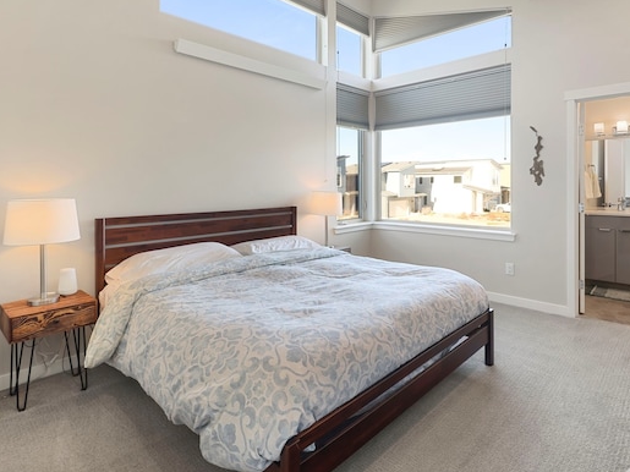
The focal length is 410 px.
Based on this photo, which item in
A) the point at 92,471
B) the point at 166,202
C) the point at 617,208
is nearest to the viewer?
the point at 92,471

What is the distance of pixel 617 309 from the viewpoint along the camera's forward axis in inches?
161

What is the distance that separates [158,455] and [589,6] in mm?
4644

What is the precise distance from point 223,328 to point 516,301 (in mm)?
3420

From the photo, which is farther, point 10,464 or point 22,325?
point 22,325

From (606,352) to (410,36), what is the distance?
3.85 metres

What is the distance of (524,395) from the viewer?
241cm

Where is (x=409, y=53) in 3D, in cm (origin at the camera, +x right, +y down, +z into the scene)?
(115, -222, 497)

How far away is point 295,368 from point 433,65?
13.7 feet

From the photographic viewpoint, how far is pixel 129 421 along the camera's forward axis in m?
2.24

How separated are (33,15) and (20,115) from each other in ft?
2.13

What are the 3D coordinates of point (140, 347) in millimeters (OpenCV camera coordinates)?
(-898, 575, 2135)

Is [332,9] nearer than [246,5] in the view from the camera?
No

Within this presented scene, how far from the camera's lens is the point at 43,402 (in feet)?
8.06

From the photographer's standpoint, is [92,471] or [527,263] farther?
[527,263]

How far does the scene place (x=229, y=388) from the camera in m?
1.57

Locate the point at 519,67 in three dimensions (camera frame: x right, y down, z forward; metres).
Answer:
(2.01, -1.65, 4.00)

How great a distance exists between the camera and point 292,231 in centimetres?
427

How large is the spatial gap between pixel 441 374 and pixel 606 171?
14.3ft

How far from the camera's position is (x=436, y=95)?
15.4 ft

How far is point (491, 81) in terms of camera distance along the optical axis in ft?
14.0

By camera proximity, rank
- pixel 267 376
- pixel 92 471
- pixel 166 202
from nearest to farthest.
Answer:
pixel 267 376 → pixel 92 471 → pixel 166 202

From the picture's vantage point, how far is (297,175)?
4366 mm
